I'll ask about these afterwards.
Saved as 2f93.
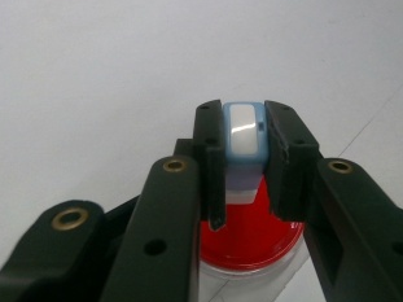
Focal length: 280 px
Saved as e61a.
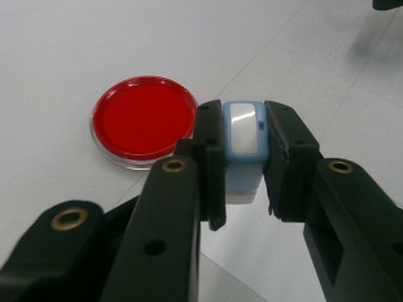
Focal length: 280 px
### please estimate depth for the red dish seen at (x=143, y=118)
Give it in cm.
Somewhere near 21.1 cm.

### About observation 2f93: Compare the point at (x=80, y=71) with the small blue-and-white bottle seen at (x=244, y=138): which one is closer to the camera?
That would be the small blue-and-white bottle seen at (x=244, y=138).

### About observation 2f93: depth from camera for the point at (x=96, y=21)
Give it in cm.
It's 23.6 cm away.

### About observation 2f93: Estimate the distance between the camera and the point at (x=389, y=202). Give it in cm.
The depth is 6.2 cm.

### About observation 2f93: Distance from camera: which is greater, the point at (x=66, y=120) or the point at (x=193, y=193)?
The point at (x=66, y=120) is deeper.

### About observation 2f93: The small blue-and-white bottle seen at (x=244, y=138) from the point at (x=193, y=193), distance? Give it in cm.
Roughly 3.9 cm.

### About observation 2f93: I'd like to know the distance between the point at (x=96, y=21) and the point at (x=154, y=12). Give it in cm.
Approximately 4.8 cm.

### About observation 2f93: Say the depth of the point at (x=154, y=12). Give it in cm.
Looks like 24.5 cm.

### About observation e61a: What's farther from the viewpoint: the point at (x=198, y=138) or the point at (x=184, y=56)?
The point at (x=184, y=56) is more distant.

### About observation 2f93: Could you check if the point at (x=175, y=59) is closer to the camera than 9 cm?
No.

